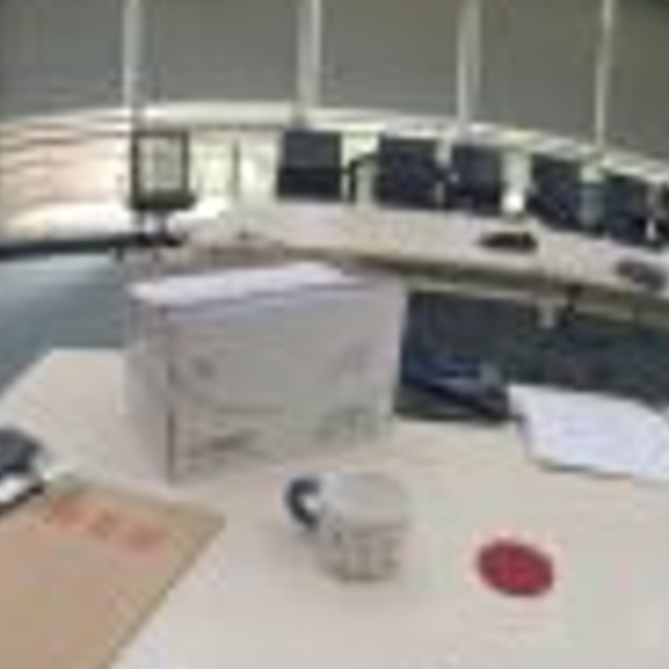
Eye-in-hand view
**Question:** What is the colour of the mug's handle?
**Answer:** Blue

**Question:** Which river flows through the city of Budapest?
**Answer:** The Danube

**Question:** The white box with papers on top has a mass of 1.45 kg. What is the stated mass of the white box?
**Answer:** 1.45 kg

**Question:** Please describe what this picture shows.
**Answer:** The picture shows a pale table in a meeting room with a mug, a white box, a red disc, a brown envelope and papers on it, with dark chairs along another table in the background.

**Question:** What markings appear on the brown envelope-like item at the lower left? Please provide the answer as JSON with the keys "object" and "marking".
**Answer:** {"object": "brown envelope-like item", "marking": "red printed characters"}

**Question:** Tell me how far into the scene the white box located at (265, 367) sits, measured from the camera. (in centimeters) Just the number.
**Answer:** 74.9

